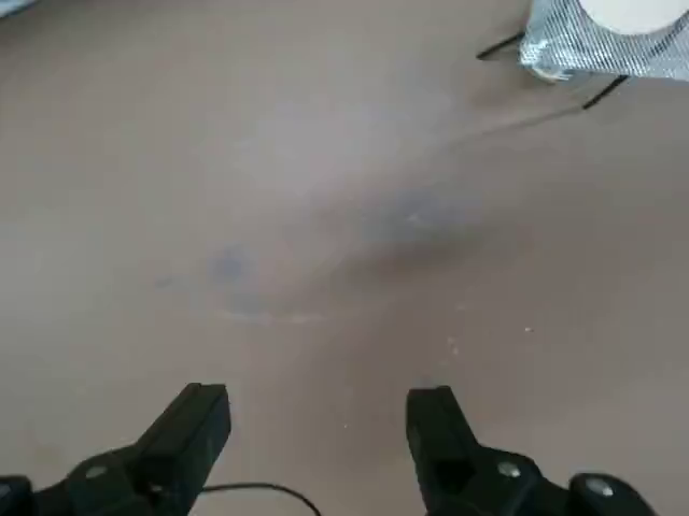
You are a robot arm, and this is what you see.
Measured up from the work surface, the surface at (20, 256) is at 0.000 metres.
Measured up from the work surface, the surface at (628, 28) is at 0.128 metres.
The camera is 0.440 metres above the work surface.
